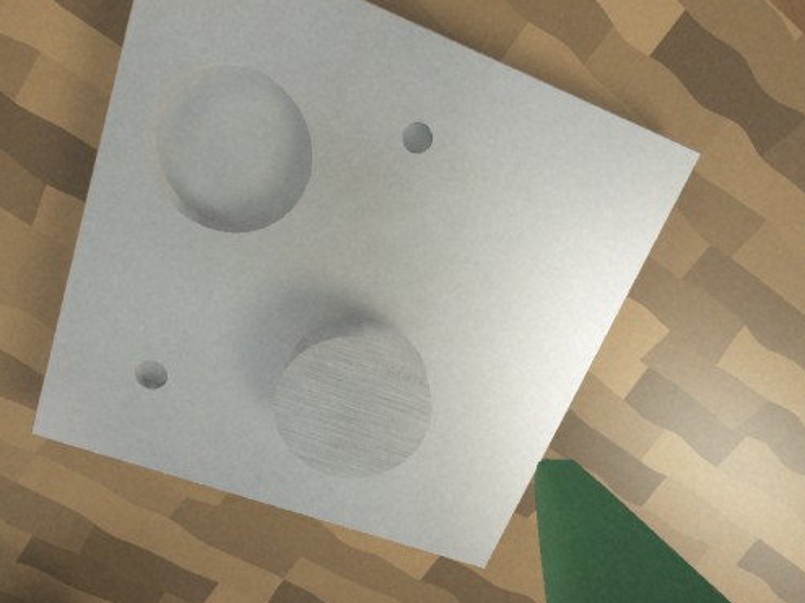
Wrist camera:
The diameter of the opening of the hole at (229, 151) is 0.054 meters.
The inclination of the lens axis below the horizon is 73°.
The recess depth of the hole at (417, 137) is 0.007 meters.
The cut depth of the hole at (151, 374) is 0.005 meters.
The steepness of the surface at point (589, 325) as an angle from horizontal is 0°.
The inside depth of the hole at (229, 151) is 0.011 meters.
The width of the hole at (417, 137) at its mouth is 0.010 meters.
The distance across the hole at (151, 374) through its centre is 0.012 meters.
